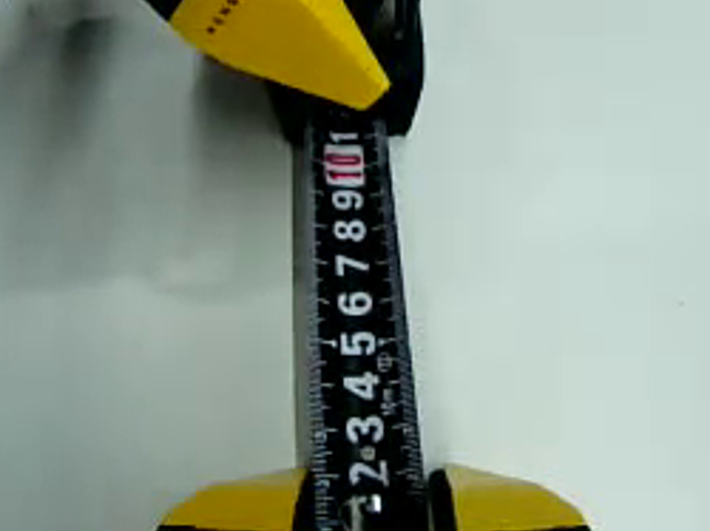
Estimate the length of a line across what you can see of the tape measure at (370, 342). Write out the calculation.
Actual span ≈ 2.2 cm
Edges: (309, 347), (408, 340)
Apparent span = √((408 - 309)² + (347 - 340)²) = 99 px
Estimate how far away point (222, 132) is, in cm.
18.2
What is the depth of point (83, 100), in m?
0.19
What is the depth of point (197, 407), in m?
0.14
